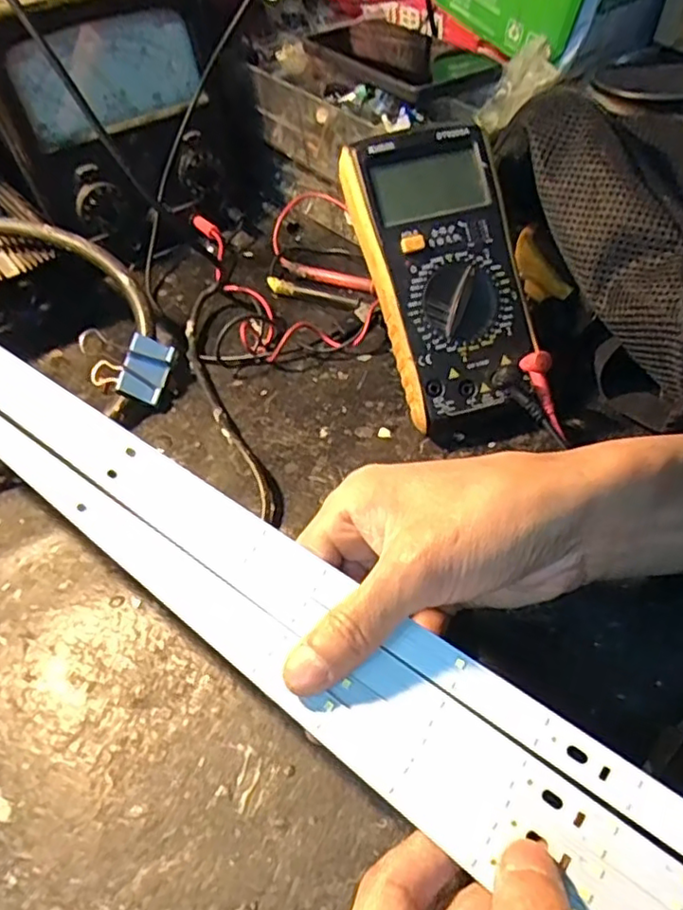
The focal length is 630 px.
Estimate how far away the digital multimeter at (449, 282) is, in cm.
35.8
